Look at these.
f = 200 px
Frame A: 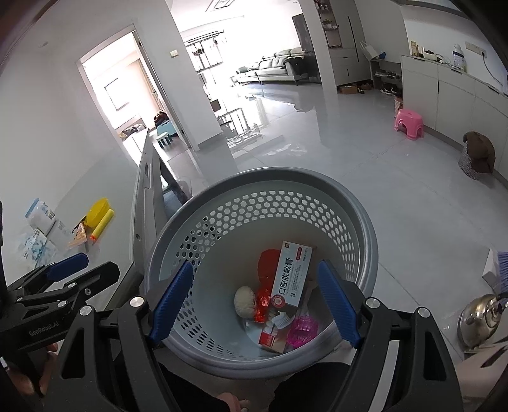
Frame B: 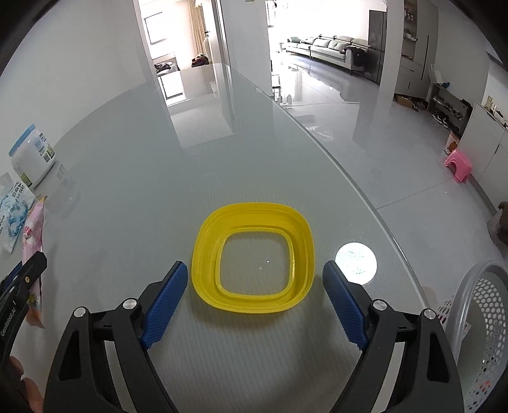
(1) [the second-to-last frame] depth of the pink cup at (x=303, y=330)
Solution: 0.3 meters.
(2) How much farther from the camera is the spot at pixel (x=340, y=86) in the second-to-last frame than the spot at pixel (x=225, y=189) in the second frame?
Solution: 2.4 meters.
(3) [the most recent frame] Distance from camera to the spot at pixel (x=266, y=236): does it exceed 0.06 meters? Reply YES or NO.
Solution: YES.
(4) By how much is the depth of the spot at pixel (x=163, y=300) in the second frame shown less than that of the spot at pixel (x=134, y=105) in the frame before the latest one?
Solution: 4.1 meters.
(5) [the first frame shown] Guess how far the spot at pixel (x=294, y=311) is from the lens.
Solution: 0.3 meters.
